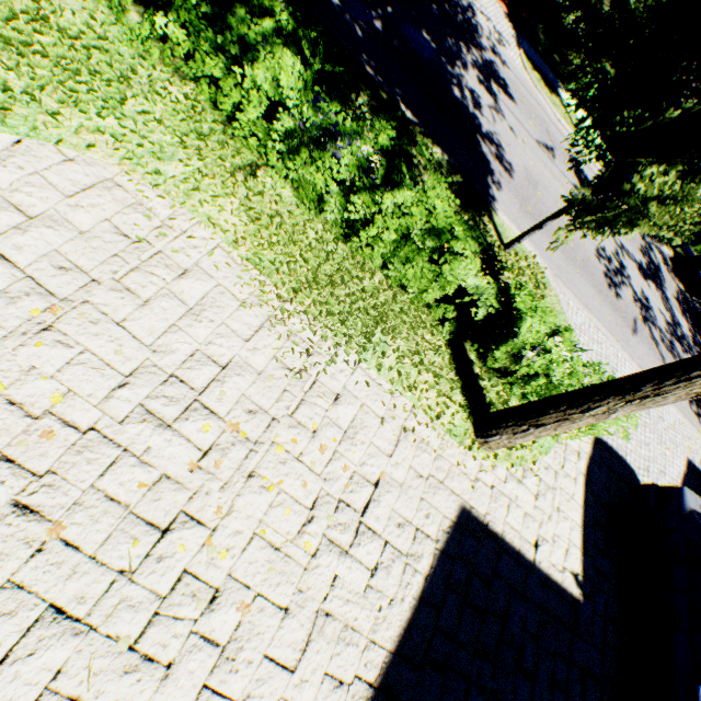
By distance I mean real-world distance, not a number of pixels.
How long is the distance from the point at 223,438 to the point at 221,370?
0.79m

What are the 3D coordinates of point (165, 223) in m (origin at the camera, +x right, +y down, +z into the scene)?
(-2.33, -1.60, 4.43)

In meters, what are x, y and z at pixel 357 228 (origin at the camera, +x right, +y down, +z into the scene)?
(0.12, -2.05, 5.87)

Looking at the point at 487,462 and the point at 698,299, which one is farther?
the point at 698,299

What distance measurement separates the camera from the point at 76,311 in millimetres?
3637

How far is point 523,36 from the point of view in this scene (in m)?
15.0

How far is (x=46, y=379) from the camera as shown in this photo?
10.9ft

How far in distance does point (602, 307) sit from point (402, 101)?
7.88 metres

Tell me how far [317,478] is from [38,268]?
3759mm

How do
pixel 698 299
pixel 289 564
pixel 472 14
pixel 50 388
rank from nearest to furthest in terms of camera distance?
pixel 50 388, pixel 289 564, pixel 472 14, pixel 698 299

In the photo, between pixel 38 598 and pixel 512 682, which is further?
pixel 512 682

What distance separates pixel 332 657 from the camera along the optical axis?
377 centimetres

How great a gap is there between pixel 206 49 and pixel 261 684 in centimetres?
739

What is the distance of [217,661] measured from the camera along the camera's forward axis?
10.8ft

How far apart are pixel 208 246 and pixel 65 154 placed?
181 centimetres

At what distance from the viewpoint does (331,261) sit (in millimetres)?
5555

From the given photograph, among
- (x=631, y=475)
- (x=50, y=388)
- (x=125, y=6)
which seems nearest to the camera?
(x=50, y=388)

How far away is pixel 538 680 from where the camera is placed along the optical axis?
16.3ft

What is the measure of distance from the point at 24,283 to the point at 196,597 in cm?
353

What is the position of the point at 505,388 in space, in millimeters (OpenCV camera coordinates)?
(2986, 728, 6754)

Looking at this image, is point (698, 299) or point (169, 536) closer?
point (169, 536)

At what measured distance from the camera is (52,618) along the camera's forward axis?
2855 mm

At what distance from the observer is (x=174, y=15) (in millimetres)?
4652
